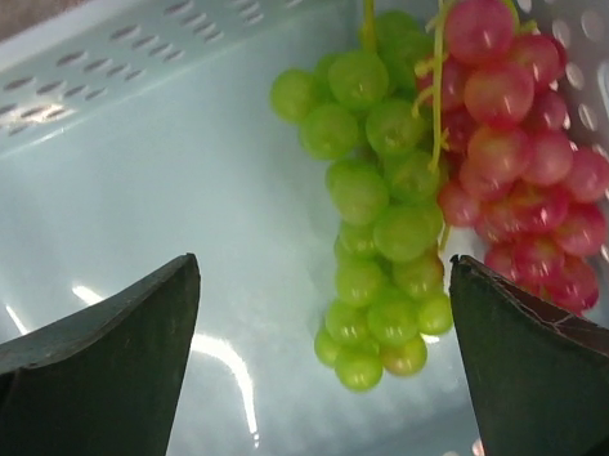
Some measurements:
<question>depth from camera for pixel [76, 441]</question>
<answer>3.2 inches.</answer>
<question>Is the camera more than 20 inches away from pixel [491, 202]? Reply YES or NO.</question>
<answer>NO.</answer>
<question>From this vantage point, how far off is pixel [59, 90]?</question>
<answer>5.9 inches.</answer>
<question>Pixel [466, 142] nearer to the lens than pixel [219, 313]? Reply YES or NO.</question>
<answer>YES.</answer>
<question>How far off is pixel [336, 84] from whoever took this picture?</question>
<answer>6.1 inches.</answer>
<question>please estimate depth for pixel [402, 273]</question>
<answer>6.9 inches.</answer>
<question>What distance is there between pixel [219, 313] and pixel [59, 90]?</question>
<answer>4.3 inches.</answer>
